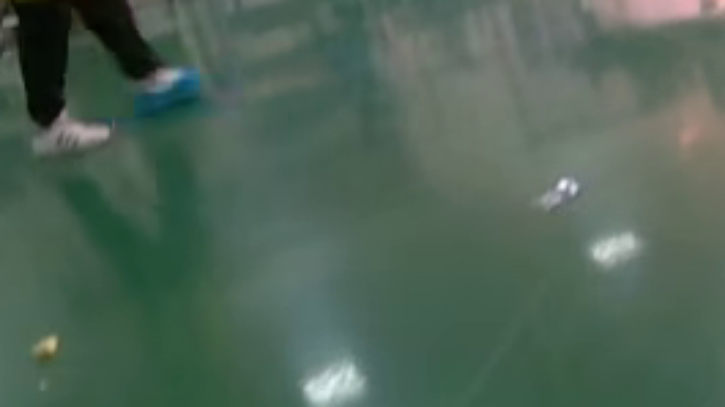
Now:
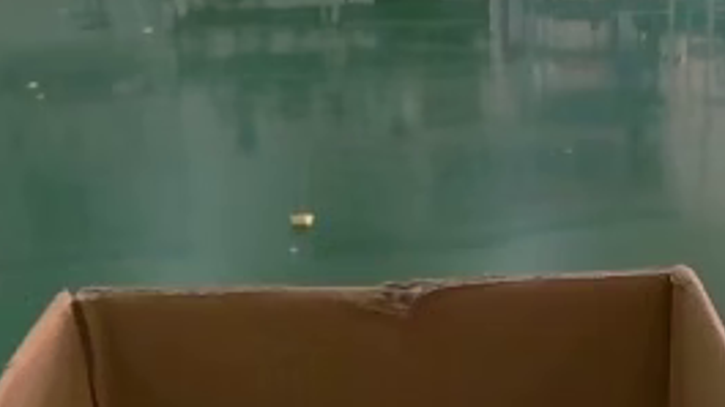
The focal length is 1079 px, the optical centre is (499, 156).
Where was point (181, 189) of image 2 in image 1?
out of view
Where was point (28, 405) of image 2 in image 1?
out of view
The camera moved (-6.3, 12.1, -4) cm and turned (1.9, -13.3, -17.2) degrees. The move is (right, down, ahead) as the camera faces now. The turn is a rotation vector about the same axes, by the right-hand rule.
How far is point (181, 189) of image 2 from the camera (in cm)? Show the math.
In image 1: out of view, so can't triangulate
Depth by eye ≈ 316.2 cm
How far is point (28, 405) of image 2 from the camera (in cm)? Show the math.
In image 1: out of view, so can't triangulate
Depth by eye ≈ 36.9 cm
